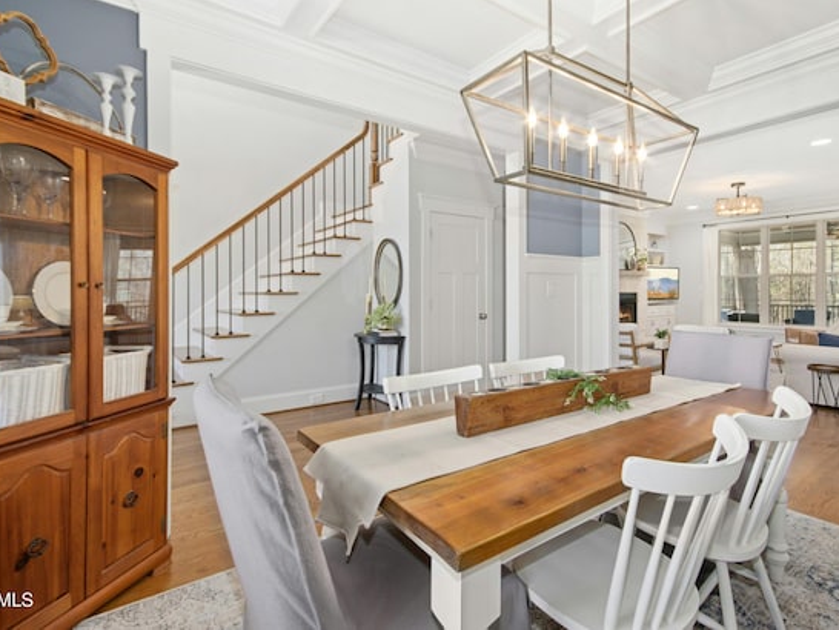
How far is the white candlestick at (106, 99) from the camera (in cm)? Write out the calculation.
Edges: (104, 72), (113, 134)
Actual size ≈ 25.0 cm
Size in the image = √((113 - 104)² + (134 - 72)²) = 63 px
Focal length ≈ 470 px
Depth = focal length × actual size / size in the image = 470 × 25.0 / 63 = 186.5 cm
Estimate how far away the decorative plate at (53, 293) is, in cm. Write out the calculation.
Edges: (56, 260), (56, 325)
Actual size ≈ 22.2 cm
Size in the image = 325 - 260 = 65 px
Depth = focal length × actual size / size in the image = 470 × 22.2 / 65 = 160.5 cm
